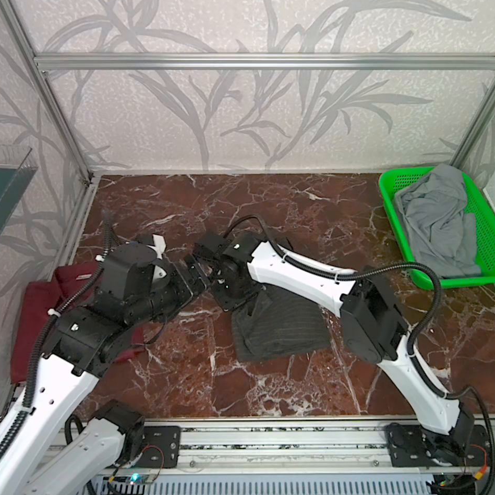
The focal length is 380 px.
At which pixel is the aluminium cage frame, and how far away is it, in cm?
(40, 64), 96.3 cm
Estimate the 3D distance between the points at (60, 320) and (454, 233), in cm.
96.4
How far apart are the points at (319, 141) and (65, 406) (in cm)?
97.5
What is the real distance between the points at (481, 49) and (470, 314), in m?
0.66
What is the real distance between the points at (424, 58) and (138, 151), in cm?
86.5
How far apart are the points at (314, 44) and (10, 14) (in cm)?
70.6
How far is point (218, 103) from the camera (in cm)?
109.8
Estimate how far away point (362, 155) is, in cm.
125.7
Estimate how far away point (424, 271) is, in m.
0.55
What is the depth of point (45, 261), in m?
1.06
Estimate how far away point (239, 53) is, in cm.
97.7
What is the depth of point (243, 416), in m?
0.80
